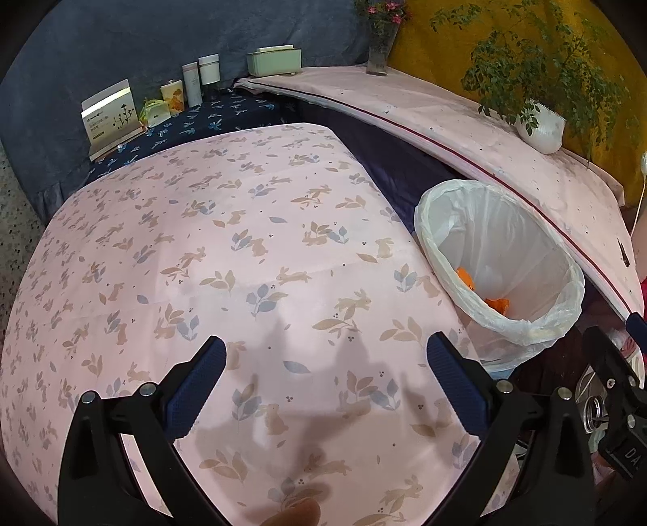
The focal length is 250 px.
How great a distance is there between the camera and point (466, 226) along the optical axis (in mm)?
354

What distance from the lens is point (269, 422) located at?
0.139 meters

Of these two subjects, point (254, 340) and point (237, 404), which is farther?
point (254, 340)

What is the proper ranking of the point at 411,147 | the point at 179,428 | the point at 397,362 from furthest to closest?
the point at 411,147 > the point at 397,362 > the point at 179,428

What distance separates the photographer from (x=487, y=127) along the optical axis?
18.70 inches

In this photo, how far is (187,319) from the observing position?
184 mm

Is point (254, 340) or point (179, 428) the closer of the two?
point (179, 428)

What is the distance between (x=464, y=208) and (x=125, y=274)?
46.0 centimetres

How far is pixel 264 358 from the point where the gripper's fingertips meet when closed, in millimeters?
68

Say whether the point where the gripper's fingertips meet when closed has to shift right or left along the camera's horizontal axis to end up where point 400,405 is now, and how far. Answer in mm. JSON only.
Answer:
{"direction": "right", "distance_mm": 53}

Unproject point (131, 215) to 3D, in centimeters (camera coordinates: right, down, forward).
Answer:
(-27.3, -6.6, 27.0)

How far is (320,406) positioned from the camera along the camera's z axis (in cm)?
14.8

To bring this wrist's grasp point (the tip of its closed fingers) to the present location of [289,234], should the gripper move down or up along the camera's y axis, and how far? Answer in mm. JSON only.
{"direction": "up", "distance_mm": 64}

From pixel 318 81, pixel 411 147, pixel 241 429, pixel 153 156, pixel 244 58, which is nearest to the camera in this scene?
pixel 241 429

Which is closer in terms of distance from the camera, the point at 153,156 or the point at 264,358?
the point at 264,358

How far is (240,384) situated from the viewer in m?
0.155

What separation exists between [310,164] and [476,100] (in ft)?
3.020

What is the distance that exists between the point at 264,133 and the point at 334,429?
466 mm

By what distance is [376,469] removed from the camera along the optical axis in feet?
0.389

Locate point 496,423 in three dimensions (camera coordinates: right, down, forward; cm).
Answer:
(4.9, 4.6, 4.7)

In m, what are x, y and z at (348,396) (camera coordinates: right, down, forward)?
(0.017, 0.092, 0.153)

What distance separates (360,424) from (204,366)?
11.3 centimetres

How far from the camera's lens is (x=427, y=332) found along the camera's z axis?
7.12 inches

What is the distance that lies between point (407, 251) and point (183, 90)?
0.990 meters

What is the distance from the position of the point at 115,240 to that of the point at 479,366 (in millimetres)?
375

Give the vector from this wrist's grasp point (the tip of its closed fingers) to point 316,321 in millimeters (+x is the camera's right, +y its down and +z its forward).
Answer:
(-6, 10, 59)

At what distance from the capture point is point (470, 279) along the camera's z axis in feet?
1.155
